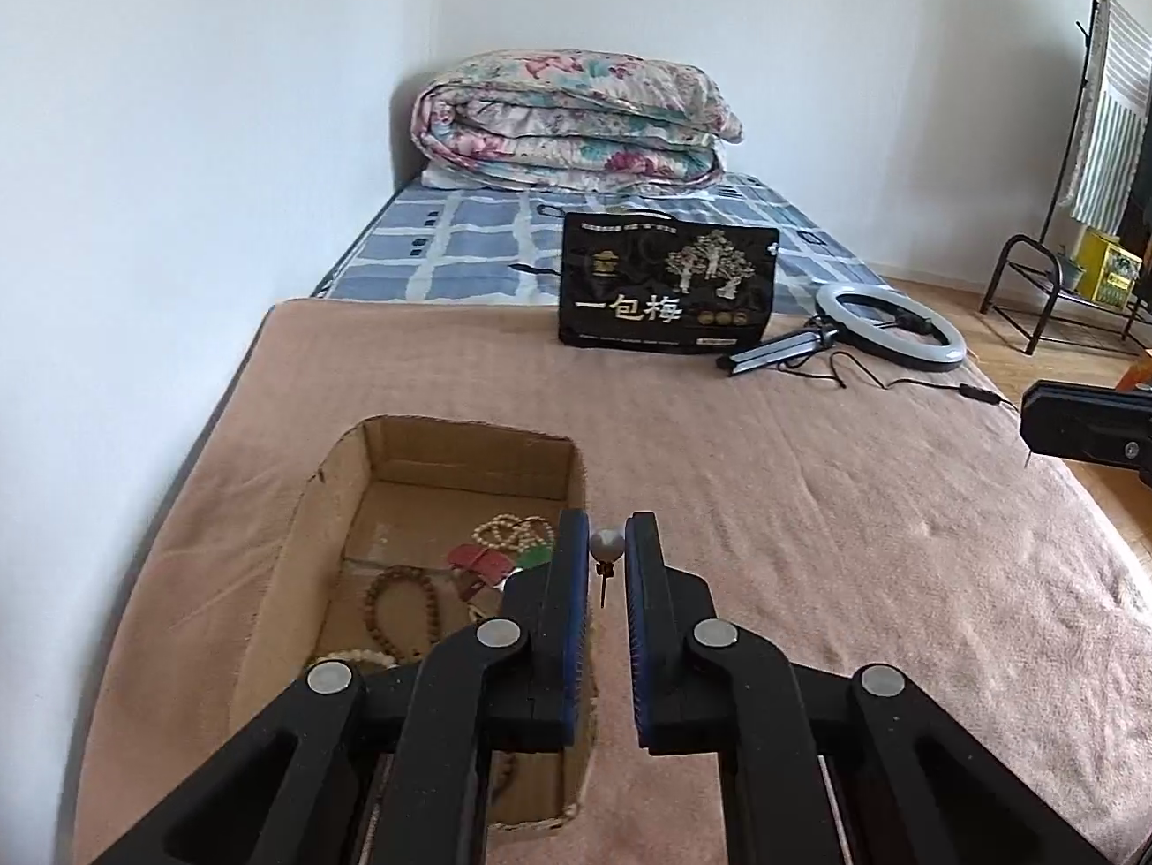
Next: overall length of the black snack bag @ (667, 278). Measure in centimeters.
23.7
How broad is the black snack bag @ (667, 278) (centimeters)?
15.0
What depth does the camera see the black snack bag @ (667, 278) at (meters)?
0.568
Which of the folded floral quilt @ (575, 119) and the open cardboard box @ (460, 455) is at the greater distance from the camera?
folded floral quilt
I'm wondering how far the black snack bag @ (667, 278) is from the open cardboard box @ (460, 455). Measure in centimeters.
30.0
